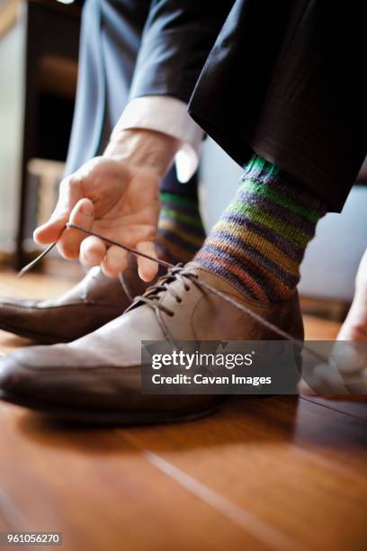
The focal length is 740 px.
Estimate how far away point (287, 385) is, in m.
0.618
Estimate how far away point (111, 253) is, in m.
0.627
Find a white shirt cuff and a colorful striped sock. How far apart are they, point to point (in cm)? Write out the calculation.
White shirt cuff: at (166, 124), depth ≈ 72.5 cm
Colorful striped sock: at (264, 233), depth ≈ 58.7 cm
Difference across the image ≈ 14.1 cm
Depth difference = 72.5 − 58.7 = 13.8 cm
Total distance = √(difference across the image² + depth difference²) = √(14.1² + 13.8²) = 19.7 cm
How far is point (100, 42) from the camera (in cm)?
92.8
